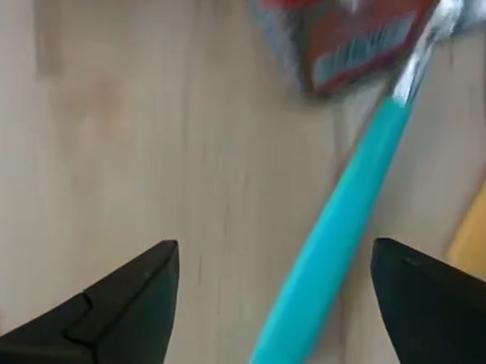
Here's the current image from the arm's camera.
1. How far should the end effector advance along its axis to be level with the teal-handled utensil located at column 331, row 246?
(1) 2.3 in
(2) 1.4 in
(2)
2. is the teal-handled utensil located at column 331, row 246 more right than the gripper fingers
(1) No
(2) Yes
(2)
